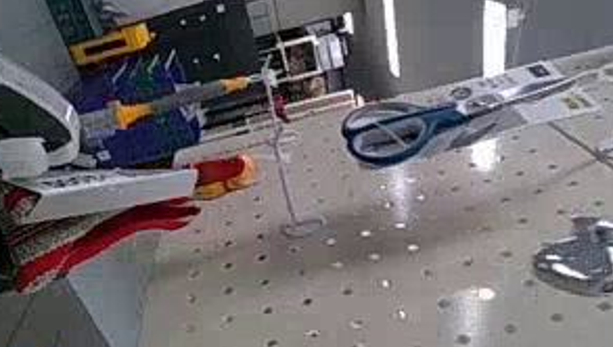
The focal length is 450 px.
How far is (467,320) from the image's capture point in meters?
0.285

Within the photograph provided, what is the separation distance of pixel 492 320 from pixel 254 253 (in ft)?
0.605

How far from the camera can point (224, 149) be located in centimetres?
54.8

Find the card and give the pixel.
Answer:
[70,187]

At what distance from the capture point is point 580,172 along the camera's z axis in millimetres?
389

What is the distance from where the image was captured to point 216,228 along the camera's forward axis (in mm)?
414

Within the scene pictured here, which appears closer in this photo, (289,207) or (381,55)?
(289,207)

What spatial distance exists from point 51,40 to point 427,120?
272.7cm

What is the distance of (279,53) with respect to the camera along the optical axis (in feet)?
17.089

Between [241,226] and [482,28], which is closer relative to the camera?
[241,226]

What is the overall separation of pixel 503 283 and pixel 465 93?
0.488 ft

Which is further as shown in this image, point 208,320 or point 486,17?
point 486,17

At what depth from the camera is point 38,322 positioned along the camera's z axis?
0.624 metres

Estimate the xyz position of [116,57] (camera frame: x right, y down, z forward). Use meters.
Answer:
(-1.192, -0.729, 2.775)

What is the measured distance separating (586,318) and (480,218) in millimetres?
107

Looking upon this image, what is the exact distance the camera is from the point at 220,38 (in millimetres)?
3055

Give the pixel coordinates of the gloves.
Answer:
(91,235)

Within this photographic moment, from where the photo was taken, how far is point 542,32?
2.544 meters

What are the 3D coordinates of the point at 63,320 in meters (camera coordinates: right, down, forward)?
(-0.386, 0.236, 0.691)
